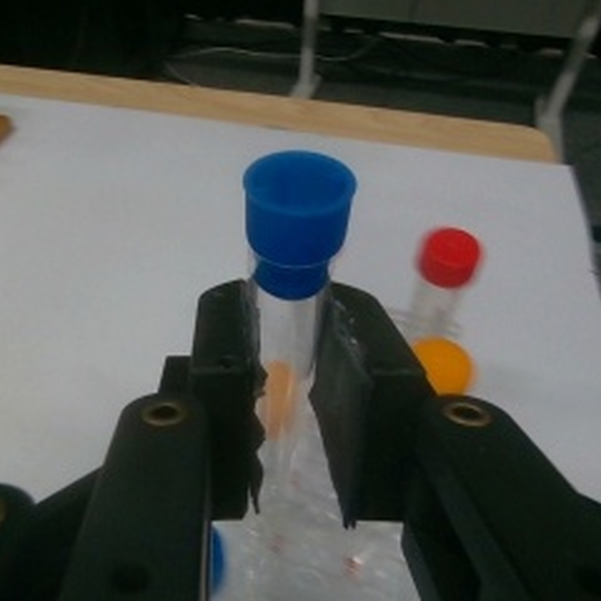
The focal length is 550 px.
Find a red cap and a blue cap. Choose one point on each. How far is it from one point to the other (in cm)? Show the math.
Red cap: pixel (449, 256), depth ≈ 18.6 cm
Blue cap: pixel (299, 181), depth ≈ 7.3 cm
Offset in the image plane ≈ 6.6 cm
Depth offset = 18.6 − 7.3 = 11.3 cm
Straight-line distance = √(offset in the image plane² + depth offset²) = √(6.6² + 11.3²) = 13.1 cm
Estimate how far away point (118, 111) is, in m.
0.515
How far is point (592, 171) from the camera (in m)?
1.452
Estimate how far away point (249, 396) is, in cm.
7.8
